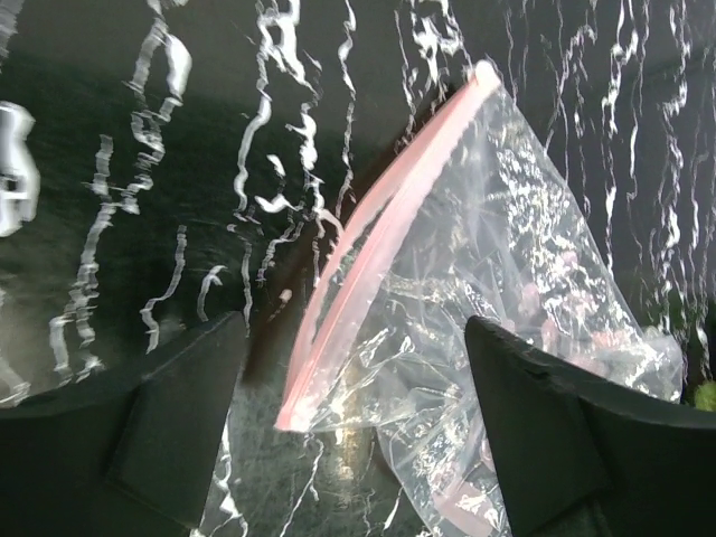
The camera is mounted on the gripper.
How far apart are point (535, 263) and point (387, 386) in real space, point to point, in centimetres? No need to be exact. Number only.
16
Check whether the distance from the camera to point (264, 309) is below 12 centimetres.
nope
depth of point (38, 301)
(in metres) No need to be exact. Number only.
0.17
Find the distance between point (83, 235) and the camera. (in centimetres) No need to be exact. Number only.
18
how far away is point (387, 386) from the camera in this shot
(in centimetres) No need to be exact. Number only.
26
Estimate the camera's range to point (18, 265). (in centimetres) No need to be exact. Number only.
17
